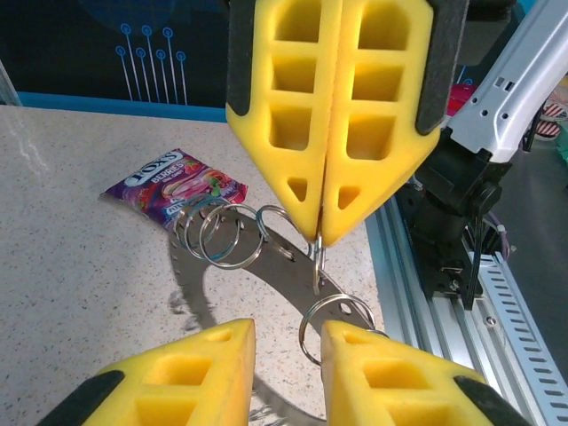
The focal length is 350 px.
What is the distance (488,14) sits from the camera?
0.108 metres

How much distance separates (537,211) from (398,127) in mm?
581

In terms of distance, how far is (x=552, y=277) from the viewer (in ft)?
1.436

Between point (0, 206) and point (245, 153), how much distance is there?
1.138ft

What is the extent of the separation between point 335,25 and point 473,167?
336 millimetres

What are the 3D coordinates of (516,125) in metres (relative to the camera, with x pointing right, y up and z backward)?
(0.227, 0.085, -0.333)

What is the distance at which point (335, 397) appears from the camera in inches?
2.71

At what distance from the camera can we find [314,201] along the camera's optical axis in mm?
84

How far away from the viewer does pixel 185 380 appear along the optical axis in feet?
0.243

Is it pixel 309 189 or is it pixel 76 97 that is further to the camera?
pixel 76 97

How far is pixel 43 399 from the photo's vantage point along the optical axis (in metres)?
0.298

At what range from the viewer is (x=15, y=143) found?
55.2cm

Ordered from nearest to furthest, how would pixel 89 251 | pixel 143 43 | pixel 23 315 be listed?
1. pixel 23 315
2. pixel 89 251
3. pixel 143 43

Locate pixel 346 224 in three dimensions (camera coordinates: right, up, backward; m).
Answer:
(0.015, -0.003, -0.084)

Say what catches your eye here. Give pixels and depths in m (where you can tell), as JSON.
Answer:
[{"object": "keyring", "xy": [317, 272]}, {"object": "candy pack", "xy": [172, 188], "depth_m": 0.460}]

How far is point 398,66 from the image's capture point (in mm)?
74

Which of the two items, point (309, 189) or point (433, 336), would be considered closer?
point (309, 189)

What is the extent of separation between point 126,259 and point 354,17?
0.403 m
